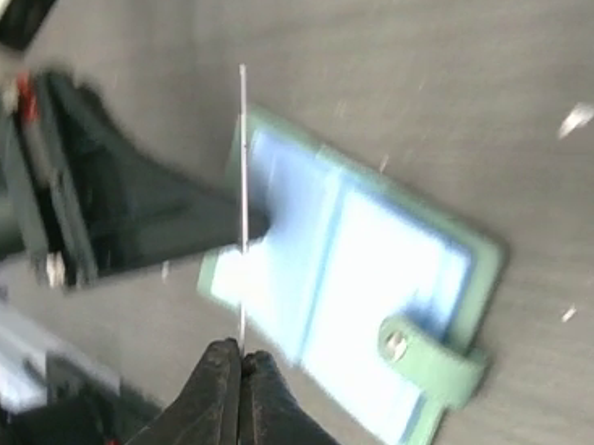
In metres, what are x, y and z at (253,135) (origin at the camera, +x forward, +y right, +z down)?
(0.349, -0.022, -0.042)

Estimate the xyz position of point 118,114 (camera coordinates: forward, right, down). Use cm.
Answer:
(45.7, -11.6, -7.0)

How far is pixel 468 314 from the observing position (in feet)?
0.859

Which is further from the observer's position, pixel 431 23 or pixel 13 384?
pixel 13 384

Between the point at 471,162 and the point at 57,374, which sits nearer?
the point at 471,162

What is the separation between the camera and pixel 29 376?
63.9 cm

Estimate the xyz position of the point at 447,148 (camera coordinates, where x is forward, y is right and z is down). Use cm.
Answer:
(26.5, 5.5, -2.7)

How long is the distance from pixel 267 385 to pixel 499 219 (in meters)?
0.159

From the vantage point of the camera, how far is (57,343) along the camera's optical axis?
597mm

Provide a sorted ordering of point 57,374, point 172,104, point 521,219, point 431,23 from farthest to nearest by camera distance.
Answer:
point 57,374
point 172,104
point 431,23
point 521,219

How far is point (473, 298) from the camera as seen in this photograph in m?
0.259

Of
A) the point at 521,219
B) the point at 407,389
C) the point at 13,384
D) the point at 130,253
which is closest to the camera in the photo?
the point at 521,219

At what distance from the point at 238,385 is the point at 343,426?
221mm

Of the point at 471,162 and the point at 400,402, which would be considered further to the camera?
the point at 400,402

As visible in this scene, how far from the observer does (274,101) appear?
0.337 meters

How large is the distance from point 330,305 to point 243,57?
0.130m

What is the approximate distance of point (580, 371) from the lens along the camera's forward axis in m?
0.233

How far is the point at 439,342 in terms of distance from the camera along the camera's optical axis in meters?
0.269

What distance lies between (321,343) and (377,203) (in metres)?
0.078

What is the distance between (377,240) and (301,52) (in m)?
0.093

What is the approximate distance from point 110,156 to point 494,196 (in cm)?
16.7

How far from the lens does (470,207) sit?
0.854 feet

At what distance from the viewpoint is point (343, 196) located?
0.305 m
